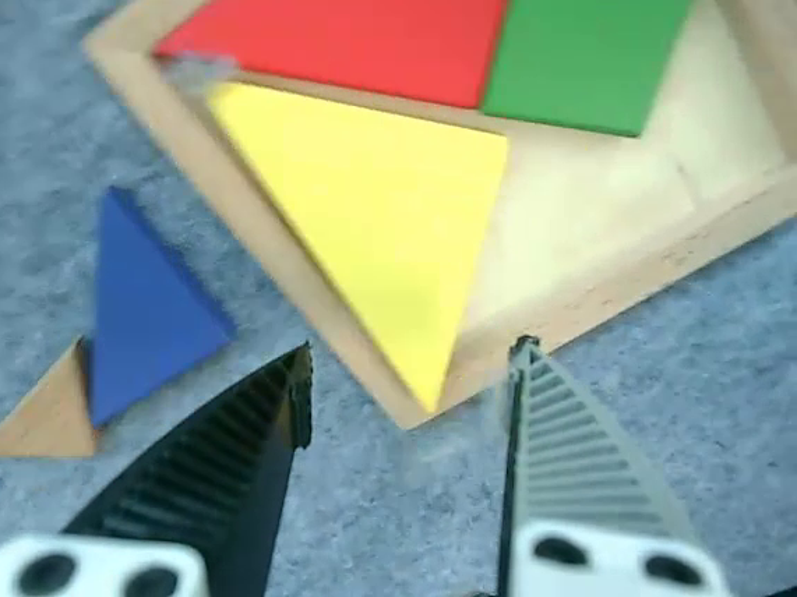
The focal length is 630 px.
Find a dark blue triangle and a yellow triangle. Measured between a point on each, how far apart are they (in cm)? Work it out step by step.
Dark blue triangle: pixel (159, 324), depth ≈ 15.2 cm
Yellow triangle: pixel (48, 426), depth ≈ 16.7 cm
Difference across the image ≈ 4.4 cm
Depth difference = 16.7 - 15.2 = 1.5 cm
Straight-line distance = √(difference across the image² + depth difference²) = √(4.4² + 1.5²) = 4.6 cm
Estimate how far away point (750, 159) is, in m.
0.137
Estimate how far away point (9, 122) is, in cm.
14.4
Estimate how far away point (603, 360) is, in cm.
16.1
